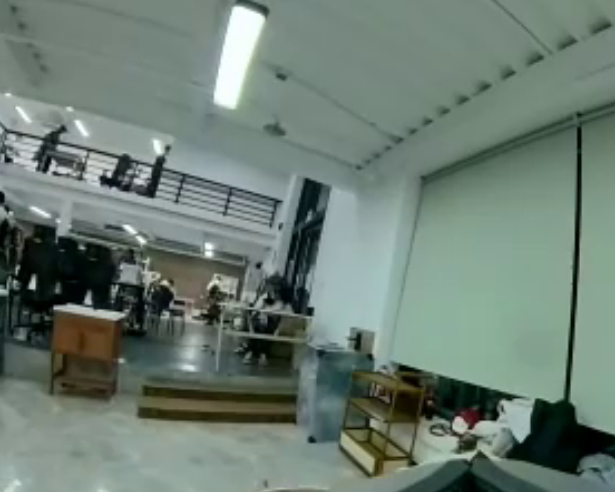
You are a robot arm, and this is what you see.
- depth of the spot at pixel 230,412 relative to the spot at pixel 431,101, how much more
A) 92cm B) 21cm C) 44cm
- C)
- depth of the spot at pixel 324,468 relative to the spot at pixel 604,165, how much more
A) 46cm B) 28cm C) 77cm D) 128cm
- C)
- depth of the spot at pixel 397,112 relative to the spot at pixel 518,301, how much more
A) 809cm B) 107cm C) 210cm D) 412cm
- B)
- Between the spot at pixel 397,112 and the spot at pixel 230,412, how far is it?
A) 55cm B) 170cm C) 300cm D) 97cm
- C)
